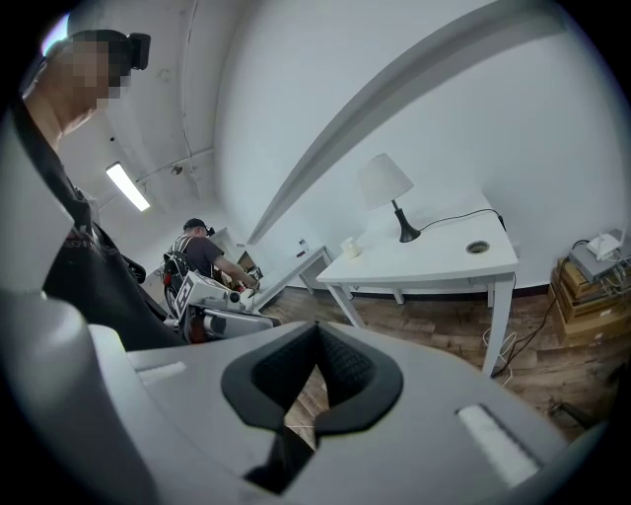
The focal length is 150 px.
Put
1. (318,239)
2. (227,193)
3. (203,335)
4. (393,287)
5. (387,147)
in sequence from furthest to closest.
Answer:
(227,193) > (318,239) > (387,147) > (393,287) > (203,335)

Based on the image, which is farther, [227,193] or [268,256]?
[268,256]

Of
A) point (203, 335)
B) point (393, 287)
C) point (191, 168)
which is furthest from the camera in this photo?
point (191, 168)

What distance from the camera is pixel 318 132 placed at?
760mm

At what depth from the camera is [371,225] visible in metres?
1.062

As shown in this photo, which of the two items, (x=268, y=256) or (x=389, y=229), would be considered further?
(x=268, y=256)

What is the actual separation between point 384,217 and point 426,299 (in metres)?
0.763

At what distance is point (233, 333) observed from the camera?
15.2 cm

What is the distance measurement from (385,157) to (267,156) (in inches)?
43.99

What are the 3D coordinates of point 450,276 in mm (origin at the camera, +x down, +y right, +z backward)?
(69, 332, -300)

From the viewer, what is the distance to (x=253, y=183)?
1.585 meters

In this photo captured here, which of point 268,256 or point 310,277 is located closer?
point 310,277

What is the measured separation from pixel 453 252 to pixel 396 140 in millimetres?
665

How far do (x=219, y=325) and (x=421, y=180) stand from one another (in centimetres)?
97.9

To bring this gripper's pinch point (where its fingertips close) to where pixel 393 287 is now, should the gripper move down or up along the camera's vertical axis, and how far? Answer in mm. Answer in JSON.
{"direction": "down", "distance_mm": 82}

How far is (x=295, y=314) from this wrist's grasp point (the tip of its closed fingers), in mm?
2246

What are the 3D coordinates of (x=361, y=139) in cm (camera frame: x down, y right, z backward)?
(-66.4, 25.8, -76.0)

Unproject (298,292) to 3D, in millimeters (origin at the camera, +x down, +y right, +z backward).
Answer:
(841, -397, -2822)

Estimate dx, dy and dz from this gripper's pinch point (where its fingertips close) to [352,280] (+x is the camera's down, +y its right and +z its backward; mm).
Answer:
(75, 146, -486)

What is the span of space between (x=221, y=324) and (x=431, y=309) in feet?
4.286

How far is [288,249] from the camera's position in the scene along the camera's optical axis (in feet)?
7.213

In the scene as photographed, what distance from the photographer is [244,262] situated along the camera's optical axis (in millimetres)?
4008

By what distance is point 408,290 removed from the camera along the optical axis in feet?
3.673

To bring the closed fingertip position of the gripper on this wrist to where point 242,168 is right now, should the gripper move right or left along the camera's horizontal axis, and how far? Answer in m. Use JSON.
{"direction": "left", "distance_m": 0.944}

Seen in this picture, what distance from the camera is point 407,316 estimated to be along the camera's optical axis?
102.9 cm

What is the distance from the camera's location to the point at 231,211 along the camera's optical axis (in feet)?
9.155

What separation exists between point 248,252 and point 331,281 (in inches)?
137.15
